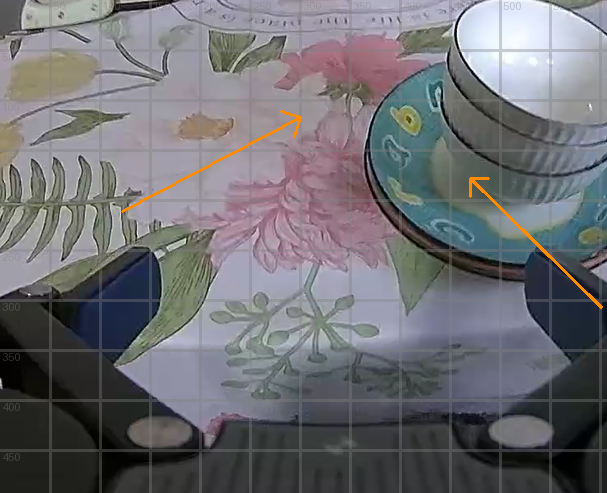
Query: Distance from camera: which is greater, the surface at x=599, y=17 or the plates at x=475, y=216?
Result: The surface at x=599, y=17 sits farther back.
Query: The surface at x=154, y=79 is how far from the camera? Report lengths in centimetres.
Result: The surface at x=154, y=79 sits about 54.2 cm away.
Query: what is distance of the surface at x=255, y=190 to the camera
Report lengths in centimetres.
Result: 45.2 cm or so.
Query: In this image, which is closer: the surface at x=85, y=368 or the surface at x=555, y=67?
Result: The surface at x=85, y=368 is in front.
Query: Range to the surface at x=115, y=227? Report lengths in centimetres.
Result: 43.8 cm or so.
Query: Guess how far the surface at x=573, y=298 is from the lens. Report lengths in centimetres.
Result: About 11.8 cm from the camera.
